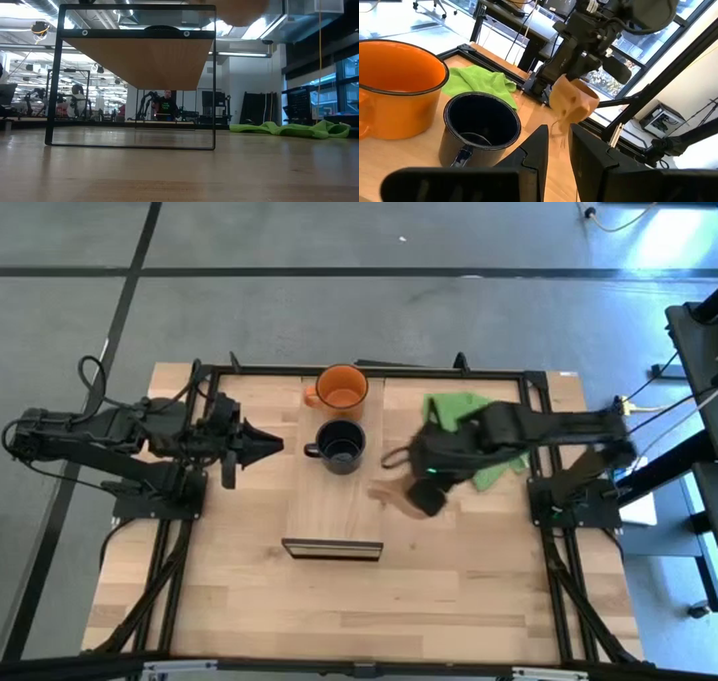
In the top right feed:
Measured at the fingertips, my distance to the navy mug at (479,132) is 9.4 inches.
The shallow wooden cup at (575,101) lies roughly 11.0 inches from the fingertips.
